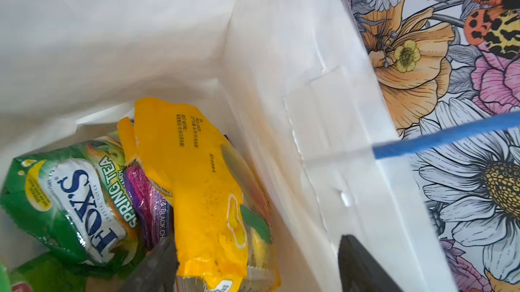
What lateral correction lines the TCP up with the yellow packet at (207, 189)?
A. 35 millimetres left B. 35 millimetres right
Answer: A
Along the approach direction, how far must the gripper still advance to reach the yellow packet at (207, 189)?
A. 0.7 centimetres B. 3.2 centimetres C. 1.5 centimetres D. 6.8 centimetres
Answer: D
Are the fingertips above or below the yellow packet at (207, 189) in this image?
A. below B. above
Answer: A
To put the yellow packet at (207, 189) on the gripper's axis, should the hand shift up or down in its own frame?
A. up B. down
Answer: B
